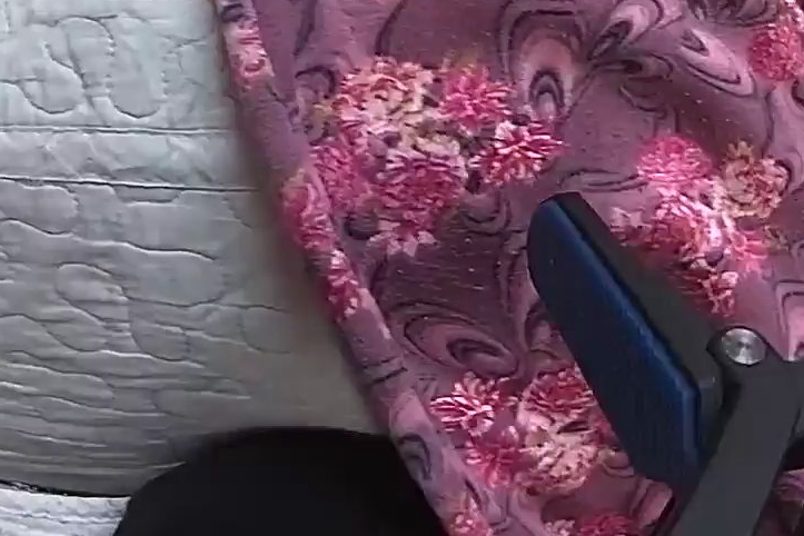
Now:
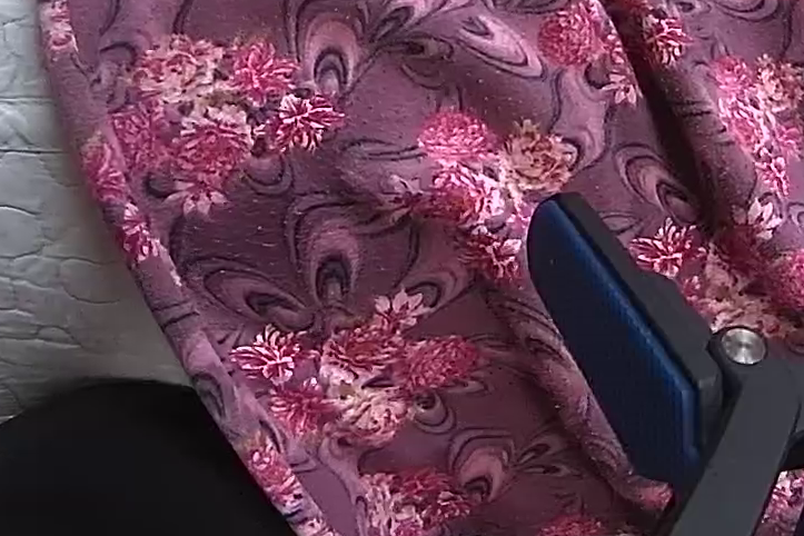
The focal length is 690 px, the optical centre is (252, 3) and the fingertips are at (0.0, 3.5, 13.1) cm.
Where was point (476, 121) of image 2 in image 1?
[693, 145]
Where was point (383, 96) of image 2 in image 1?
[601, 120]
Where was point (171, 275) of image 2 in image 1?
[380, 328]
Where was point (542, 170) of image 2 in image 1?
[754, 195]
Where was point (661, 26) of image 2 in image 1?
out of view
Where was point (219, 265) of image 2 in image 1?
[423, 311]
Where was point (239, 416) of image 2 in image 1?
[445, 478]
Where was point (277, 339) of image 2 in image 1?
[477, 387]
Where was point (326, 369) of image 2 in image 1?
[524, 416]
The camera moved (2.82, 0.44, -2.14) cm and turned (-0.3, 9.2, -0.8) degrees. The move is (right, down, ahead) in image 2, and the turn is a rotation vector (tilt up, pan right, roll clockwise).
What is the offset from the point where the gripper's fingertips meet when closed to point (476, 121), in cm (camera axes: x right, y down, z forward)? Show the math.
In image 1: (693, 145)
Lens distortion: too large to triangulate
Depth ~ 20.4 cm
Right of the camera ~ 6.9 cm
Down from the camera ~ 3.7 cm
From the fingertips = (right, down, depth) - fingertips = (6.9, 3.7, 20.4) - (0.0, 3.5, 13.1) = (6.9, 0.2, 7.3) cm
Between the fingers? no
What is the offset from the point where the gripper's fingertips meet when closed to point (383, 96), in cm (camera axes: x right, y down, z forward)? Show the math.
In image 1: (601, 120)
Lens distortion: too large to triangulate
Depth ~ 20.8 cm
Right of the camera = (x - centre x) * depth / focal length = (383 - 252) * 20.8 / 690 = 3.9 cm
Down from the camera = (y - centre y) * depth / focal length = (96 - 3) * 20.8 / 690 = 2.8 cm
From the fingertips = (right, down, depth) - fingertips = (3.9, 2.8, 20.8) - (0.0, 3.5, 13.1) = (3.9, -0.7, 7.7) cm
Between the fingers? no
